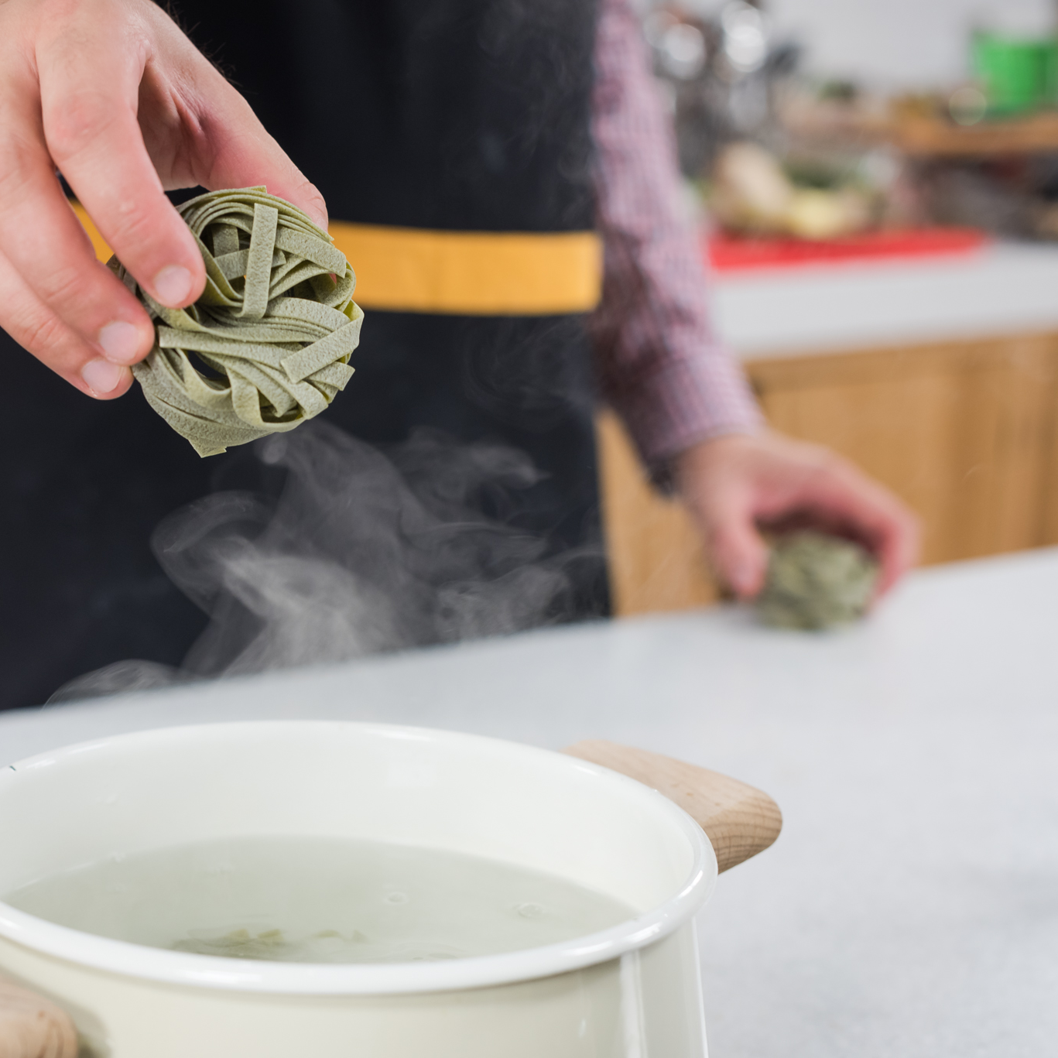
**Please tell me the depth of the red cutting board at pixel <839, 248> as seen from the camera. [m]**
About 2.137 meters.

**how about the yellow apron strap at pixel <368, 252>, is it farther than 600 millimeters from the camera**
Yes

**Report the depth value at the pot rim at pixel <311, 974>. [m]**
Maybe 0.482 meters.

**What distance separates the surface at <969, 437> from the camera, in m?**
Around 2.242 meters.

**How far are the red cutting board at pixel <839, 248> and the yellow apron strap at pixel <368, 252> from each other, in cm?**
About 123.1 centimeters, straight-line.

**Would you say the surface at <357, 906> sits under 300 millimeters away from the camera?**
No

